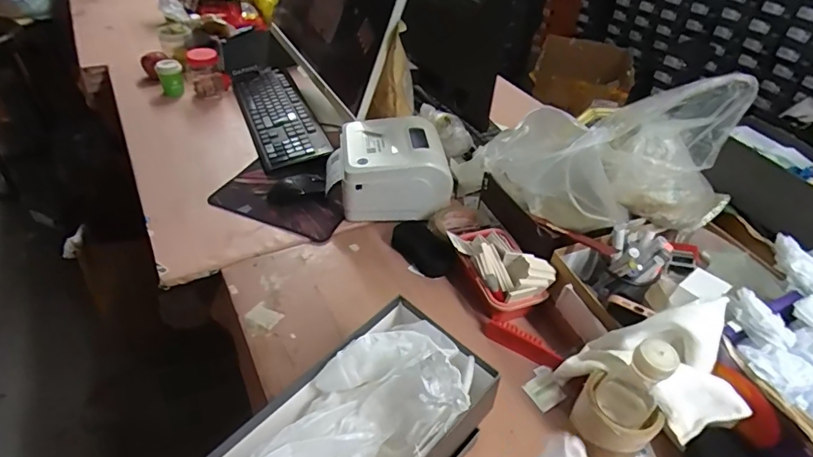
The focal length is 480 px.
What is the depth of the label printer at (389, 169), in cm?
91.6
